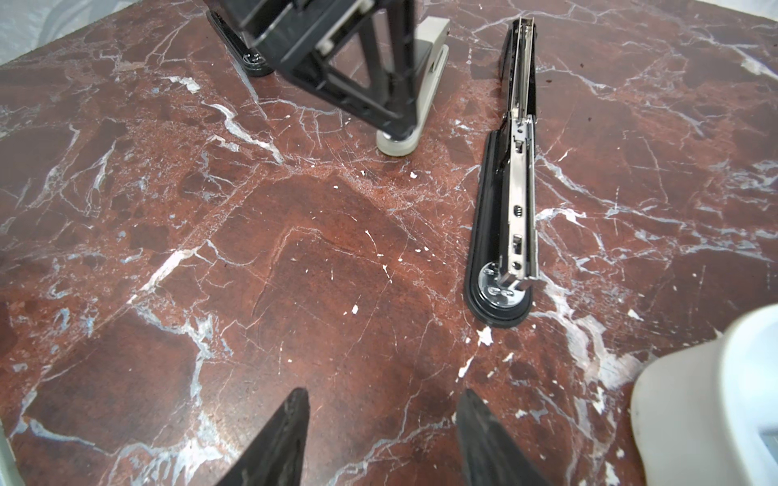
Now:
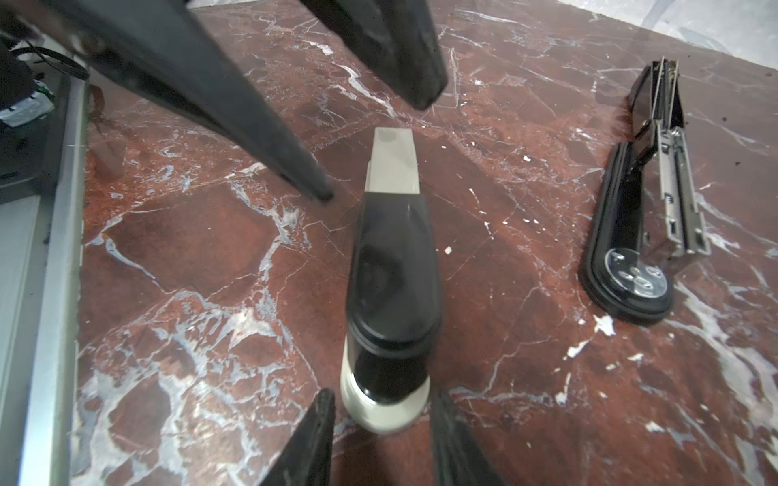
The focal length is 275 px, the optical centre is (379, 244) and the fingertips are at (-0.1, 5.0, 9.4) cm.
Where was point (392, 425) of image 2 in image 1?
out of view
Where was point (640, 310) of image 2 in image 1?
[507, 318]
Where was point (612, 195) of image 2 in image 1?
[485, 199]
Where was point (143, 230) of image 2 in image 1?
[63, 397]
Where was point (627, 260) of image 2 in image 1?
[495, 274]
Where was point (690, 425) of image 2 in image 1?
[545, 401]
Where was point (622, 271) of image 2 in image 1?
[491, 286]
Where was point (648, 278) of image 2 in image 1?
[509, 290]
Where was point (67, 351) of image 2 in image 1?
out of view
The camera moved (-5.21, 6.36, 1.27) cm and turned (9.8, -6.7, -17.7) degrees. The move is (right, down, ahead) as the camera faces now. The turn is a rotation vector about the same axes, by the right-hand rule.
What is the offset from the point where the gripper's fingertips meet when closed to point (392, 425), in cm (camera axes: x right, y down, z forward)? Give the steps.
Match in image 1: out of view, so can't triangulate
Estimated depth: about 10.2 cm
Right of the camera: about 0.5 cm
Down from the camera: about 6.3 cm
Offset = (right, down, depth) - fingertips = (0.5, 6.3, 10.2) - (-0.1, 5.0, 9.4) = (0.6, 1.3, 0.8) cm
Between the fingers? maybe
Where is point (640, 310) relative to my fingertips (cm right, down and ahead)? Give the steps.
Match in image 1: (507, 318)
Lens distortion: small
With the camera's turn undone = (507, 318) rotated by (-9.8, 6.7, 17.7) degrees = (519, 425)
Parallax in x = 519 - 640 = -121 px
Pixels from centre = 519 - 379 = 140 px
Depth = (focal length * move right - pixels from centre * move ahead) / parallax = (275 * (-5.21) - 140 * 1.27) / (-121) = (-1432.75 - 177.8) / (-121) = -1610.55 / (-121) = 13.3 cm
Right of the camera: about 12.7 cm
Down from the camera: about 3.0 cm
Offset = (right, down, depth) - fingertips = (12.7, 3.0, 13.3) - (-0.1, 5.0, 9.4) = (12.8, -2.0, 3.9) cm
Between the fingers? no
